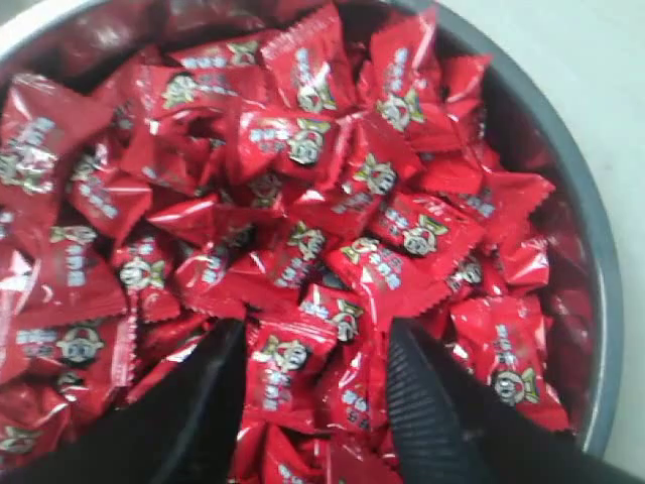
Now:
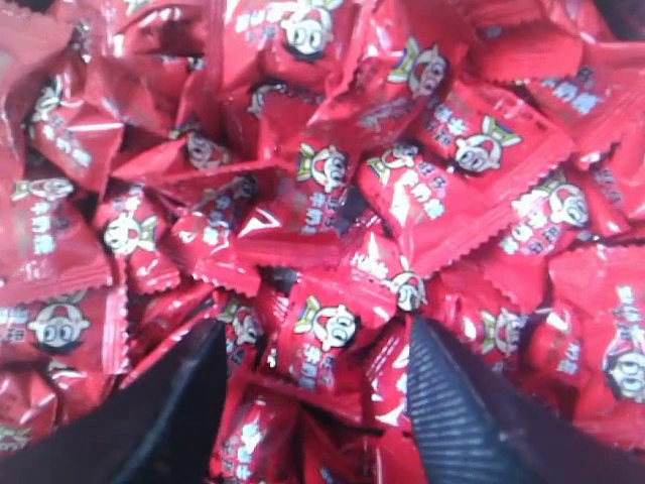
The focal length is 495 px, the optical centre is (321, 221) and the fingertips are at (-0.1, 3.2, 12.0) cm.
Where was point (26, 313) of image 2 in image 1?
[55, 333]
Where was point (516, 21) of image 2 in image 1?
[444, 150]
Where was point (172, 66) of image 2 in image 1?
[198, 144]
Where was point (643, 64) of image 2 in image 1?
[522, 187]
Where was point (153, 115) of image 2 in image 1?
[184, 178]
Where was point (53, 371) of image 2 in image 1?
[63, 385]
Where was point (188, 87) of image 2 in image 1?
[211, 159]
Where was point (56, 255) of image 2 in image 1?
[85, 288]
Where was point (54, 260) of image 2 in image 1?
[83, 292]
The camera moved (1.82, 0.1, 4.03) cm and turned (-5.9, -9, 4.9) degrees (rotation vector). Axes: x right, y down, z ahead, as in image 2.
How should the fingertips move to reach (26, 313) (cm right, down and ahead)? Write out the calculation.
In image 1: (55, 333)
Lens distortion: small
With the camera's turn undone = (55, 333) rotated by (5.9, 9, -4.9) degrees = (159, 292)
Disparity in x = 159 − 26 = 133 px
Pixels from centre = 159 − 321 = -162 px
Depth = (focal length × move right − pixels from centre × move ahead) ÷ disparity = (495 × 1.82 − (-162) × 4.03) ÷ 133 = (900.9 − (-652.86)) ÷ 133 = 1553.76 ÷ 133 = 11.7 cm
Right of the camera = (x − centre x) × depth ÷ focal length = (26 − 321) × 11.7 ÷ 495 = -7.0 cm
Down from the camera = (y − centre y) × depth ÷ focal length = (313 − 221) × 11.7 ÷ 495 = 2.2 cm
Offset = (right, down, depth) − fingertips = (-7.0, 2.2, 11.7) − (-0.1, 3.2, 12.0) = (-6.9, -1.0, -0.3) cm
If I closed now, would that point be between the fingertips? no
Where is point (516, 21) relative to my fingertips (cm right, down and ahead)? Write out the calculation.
In image 1: (444, 150)
Lens distortion: small
With the camera's turn undone = (444, 150) rotated by (5.9, 9, -4.9) degrees = (525, 77)
Disparity in y = 77 − 21 = 56 px
Pixels from centre = 77 − 221 = -144 px
Depth = (focal length × move down − pixels from centre × move ahead) ÷ disparity = (495 × 0.1 − (-144) × 4.03) ÷ 56 = (49.5 − (-580.32)) ÷ 56 = 629.82 ÷ 56 = 11.2 cm
Right of the camera = (x − centre x) × depth ÷ focal length = (516 − 321) × 11.2 ÷ 495 = 4.4 cm
Down from the camera = (y − centre y) × depth ÷ focal length = (21 − 221) × 11.2 ÷ 495 = -4.5 cm
Offset = (right, down, depth) − fingertips = (4.4, -4.5, 11.2) − (-0.1, 3.2, 12.0) = (4.5, -7.7, -0.8) cm
If I closed now, would that point be between the fingertips? no
